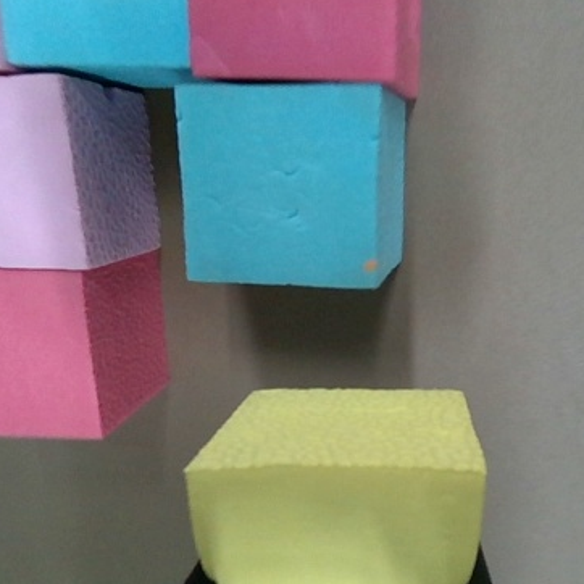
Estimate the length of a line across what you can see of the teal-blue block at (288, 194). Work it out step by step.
Physical size ≈ 5.8 cm
Edges: (288, 284), (290, 84)
Size in pixels = √((290 - 288)² + (284 - 84)²) = 200 px
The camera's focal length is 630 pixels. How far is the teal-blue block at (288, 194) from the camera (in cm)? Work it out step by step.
Depth = focal length × physical size / size in pixels = 630 × 5.8 / 200 = 18.3 cm
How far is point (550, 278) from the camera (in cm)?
23.6
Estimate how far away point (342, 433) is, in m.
0.144
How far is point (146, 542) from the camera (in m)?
0.297
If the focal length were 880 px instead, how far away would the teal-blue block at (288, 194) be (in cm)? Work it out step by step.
Depth = focal length × physical size / size in pixels = 880 × 5.8 / 200 = 25.5 cm
